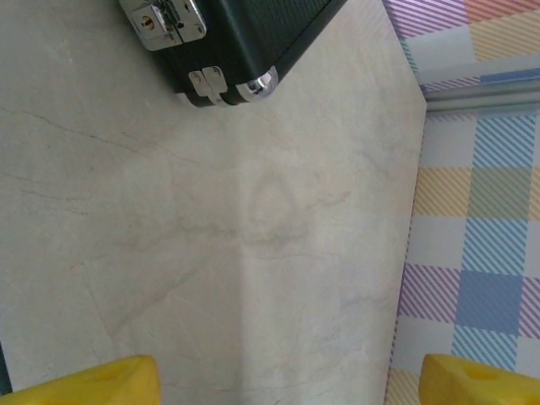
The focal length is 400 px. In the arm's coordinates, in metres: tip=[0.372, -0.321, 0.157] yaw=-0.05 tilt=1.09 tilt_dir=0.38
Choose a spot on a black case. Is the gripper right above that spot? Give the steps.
Black case: at (255, 26)
Spot straight below the gripper: (2, 303)
Gap right in the picture ~ 0.076 m
Gap up in the picture ~ 0.119 m
Picture right, in the arm's axes = (cos(yaw), sin(yaw)) = (cos(-0.05), sin(-0.05)) = (0.999, -0.050)
Picture up, in the arm's axes = (-sin(yaw), cos(yaw)) = (0.050, 0.999)
Move = gap right * picture right + gap up * picture up = 0.076 * (0.999, -0.050) + 0.119 * (0.050, 0.999) = (0.082, 0.115) m
Goal = tip + move = (0.372, -0.321) + (0.082, 0.115) = (0.454, -0.206) m
Length of the move = sqrt(0.082**2 + 0.115**2) = 0.141 m
Lined up (within 0.02 m)? 0.141 >= 0.02, so no
